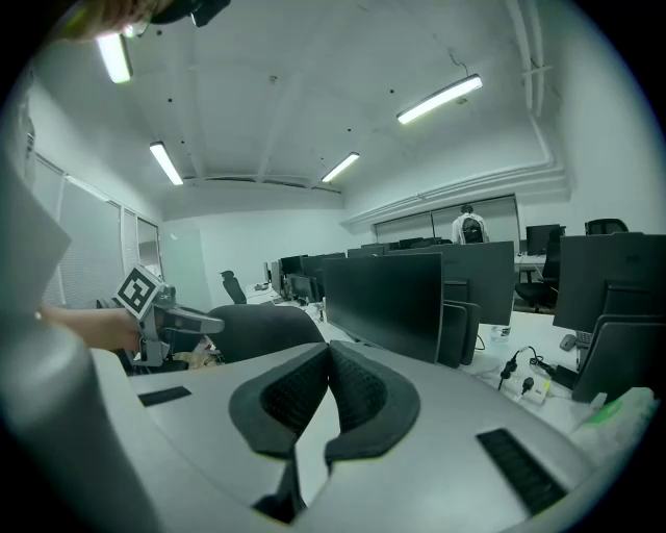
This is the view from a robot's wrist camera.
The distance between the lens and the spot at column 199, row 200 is 2.91 metres.
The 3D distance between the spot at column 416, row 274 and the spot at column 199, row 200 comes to 4.49 metres.
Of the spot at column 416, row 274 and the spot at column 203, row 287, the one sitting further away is the spot at column 203, row 287.
